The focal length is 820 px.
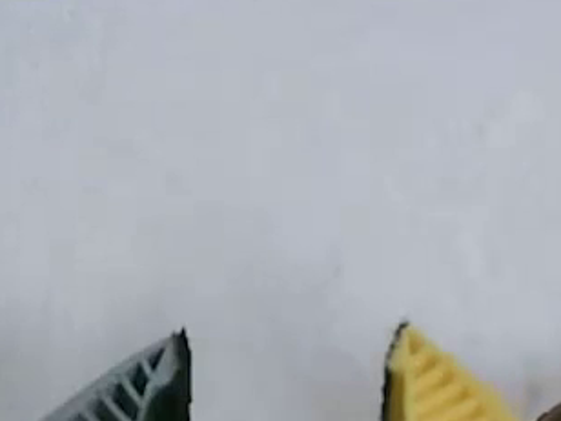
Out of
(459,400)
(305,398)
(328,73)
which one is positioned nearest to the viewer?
(459,400)

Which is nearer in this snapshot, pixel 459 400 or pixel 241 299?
pixel 459 400

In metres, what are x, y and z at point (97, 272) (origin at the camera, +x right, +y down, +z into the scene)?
(-0.052, 0.018, 0.231)

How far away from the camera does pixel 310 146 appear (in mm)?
259

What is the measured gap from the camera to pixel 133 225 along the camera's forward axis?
0.791ft

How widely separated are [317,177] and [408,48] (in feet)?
0.211

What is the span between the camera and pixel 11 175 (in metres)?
0.251

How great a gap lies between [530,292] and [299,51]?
0.372 ft

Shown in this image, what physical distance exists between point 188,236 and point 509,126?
0.108 meters

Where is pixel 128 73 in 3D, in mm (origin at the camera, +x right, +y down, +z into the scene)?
(-51, -46, 277)

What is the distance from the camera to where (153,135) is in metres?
0.261

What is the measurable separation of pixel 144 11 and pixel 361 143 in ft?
0.314

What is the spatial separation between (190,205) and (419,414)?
144 mm

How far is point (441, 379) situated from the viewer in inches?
4.71

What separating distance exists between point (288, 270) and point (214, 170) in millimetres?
43

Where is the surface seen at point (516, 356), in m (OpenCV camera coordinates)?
(0.062, 0.038, 0.217)

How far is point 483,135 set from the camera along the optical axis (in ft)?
0.857

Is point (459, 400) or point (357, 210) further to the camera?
point (357, 210)

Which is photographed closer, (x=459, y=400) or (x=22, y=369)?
(x=459, y=400)

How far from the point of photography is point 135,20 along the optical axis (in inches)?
11.52

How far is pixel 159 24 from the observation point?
29.1 centimetres

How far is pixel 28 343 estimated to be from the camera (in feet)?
0.716

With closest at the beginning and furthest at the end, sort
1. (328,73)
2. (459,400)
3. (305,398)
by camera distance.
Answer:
(459,400) → (305,398) → (328,73)
